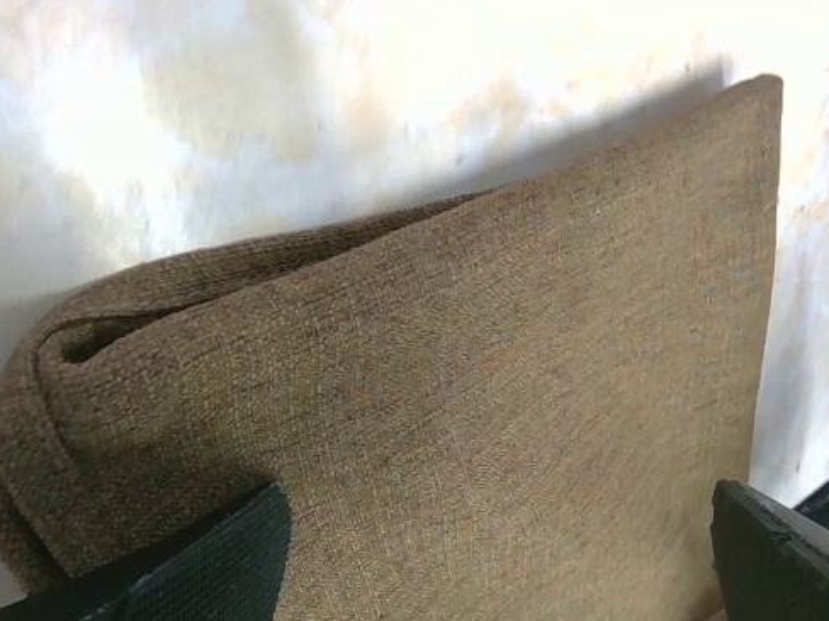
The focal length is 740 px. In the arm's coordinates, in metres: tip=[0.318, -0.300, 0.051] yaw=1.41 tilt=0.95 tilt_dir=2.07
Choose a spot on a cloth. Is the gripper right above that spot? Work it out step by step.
Cloth: pixel (468, 362)
Where the gripper would land: (400, 459)
Error right in the image ≈ 0.020 m
Error up in the image ≈ 0.019 m
Image right, in the arm's axes = (cos(yaw), sin(yaw)) = (cos(1.41), sin(1.41)) = (0.160, 0.987)
Image up, in the arm's axes = (-sin(yaw), cos(yaw)) = (-0.987, 0.160)
Move = error right * image right + error up * image up = 0.020 * (0.160, 0.987) + 0.019 * (-0.987, 0.160) = (-0.016, 0.023) m
Goal = tip + move = (0.318, -0.300) + (-0.016, 0.023) = (0.302, -0.277) m
Distance to move = sqrt((-0.016)^2 + 0.023^2) = 0.028 m
Lined up (within 0.02 m)? 0.028 >= 0.02, so no
